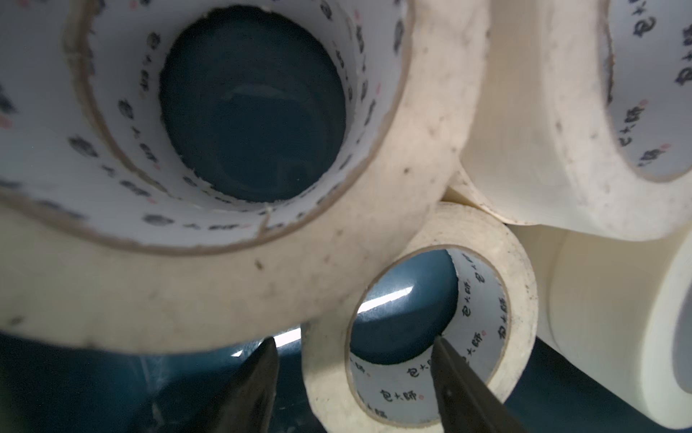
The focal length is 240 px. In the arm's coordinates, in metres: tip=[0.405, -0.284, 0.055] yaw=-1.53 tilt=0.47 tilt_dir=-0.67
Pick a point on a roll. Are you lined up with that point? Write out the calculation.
Roll: pixel (363, 396)
Going straight down, the gripper lands at: (352, 350)
Gap right in the image ≈ 0.007 m
Gap up in the image ≈ -0.026 m
Image right, in the arm's axes = (cos(yaw), sin(yaw)) = (cos(-1.53), sin(-1.53)) = (0.041, -0.999)
Image up, in the arm's axes = (-sin(yaw), cos(yaw)) = (0.999, 0.041)
Move = gap right × image right + gap up × image up = 0.007 × (0.041, -0.999) + (-0.026) × (0.999, 0.041) = (-0.026, -0.008) m
New position = tip + move = (0.405, -0.284) + (-0.026, -0.008) = (0.379, -0.292) m
Length of the move = √((-0.026)² + (-0.008)²) = 0.027 m
Lined up (within 0.02 m)? 0.027 ≥ 0.02, so no
